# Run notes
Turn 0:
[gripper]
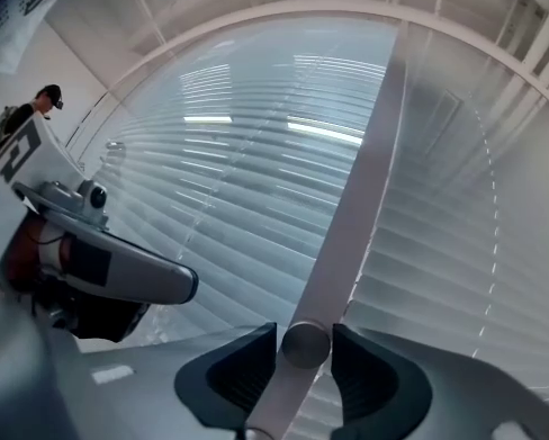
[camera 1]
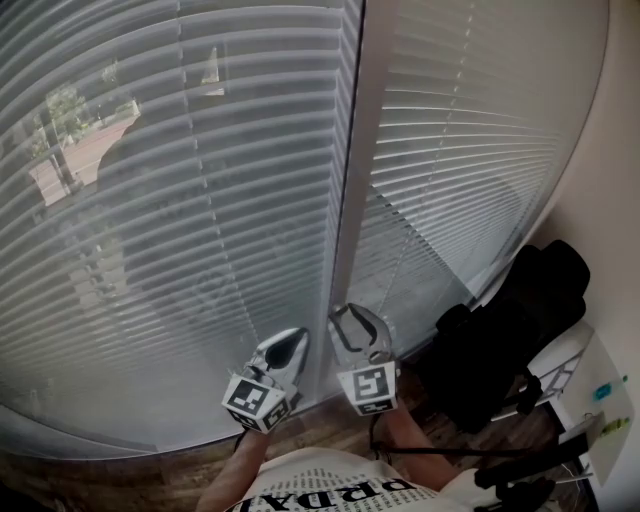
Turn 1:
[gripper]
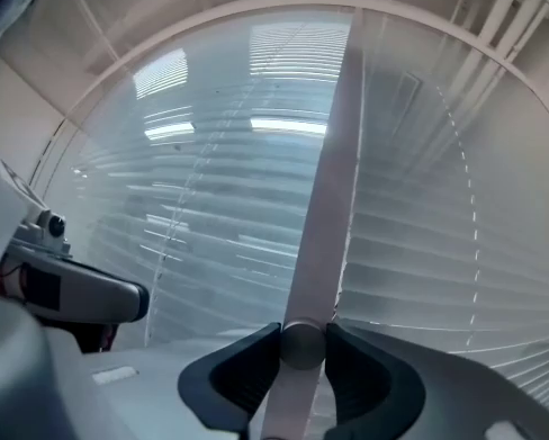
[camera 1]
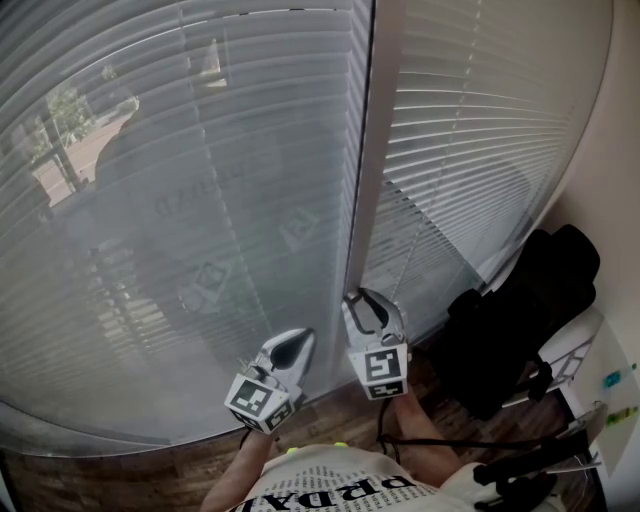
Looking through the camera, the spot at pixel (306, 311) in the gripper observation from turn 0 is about 4.0 inches away.
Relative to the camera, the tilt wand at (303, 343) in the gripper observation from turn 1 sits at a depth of 3.4 inches.
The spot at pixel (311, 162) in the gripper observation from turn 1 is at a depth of 7.6 inches.
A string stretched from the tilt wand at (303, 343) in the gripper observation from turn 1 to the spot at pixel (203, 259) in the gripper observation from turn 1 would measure 5.4 inches.
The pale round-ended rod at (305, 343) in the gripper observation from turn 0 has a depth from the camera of 3.5 inches.
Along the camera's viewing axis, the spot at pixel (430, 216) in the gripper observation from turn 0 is 5.5 inches out.
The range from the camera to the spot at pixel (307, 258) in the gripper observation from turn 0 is 6.4 inches.
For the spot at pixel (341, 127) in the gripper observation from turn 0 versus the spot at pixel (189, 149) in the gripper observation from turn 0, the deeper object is the spot at pixel (189, 149) in the gripper observation from turn 0.
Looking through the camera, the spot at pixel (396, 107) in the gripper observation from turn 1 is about 7.8 inches away.
